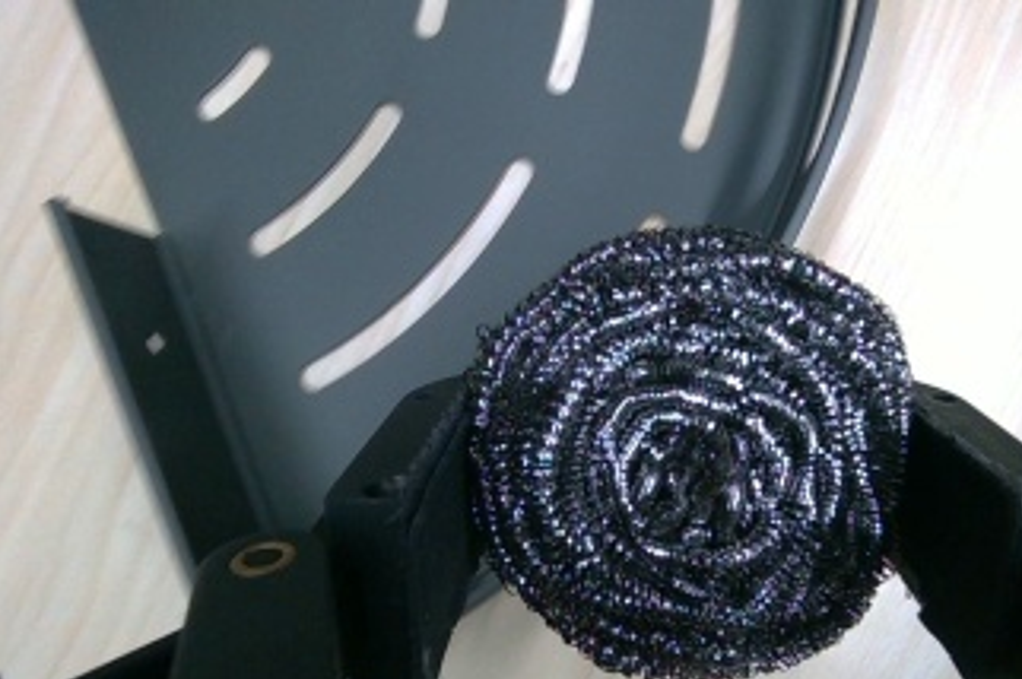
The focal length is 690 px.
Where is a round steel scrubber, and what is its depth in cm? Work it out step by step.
Position in the image: (693, 372)
Opposite edges: (474, 456), (899, 456)
Apparent size = 899 - 474 = 425 px
Physical size ≈ 5.3 cm
Distance = focal length * physical size / apparent size = 690 * 5.3 / 425 = 8.6 cm
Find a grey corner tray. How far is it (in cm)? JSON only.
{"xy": [411, 90], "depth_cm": 19.3}
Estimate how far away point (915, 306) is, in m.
0.189
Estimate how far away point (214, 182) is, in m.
0.194
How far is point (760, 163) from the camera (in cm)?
18.9
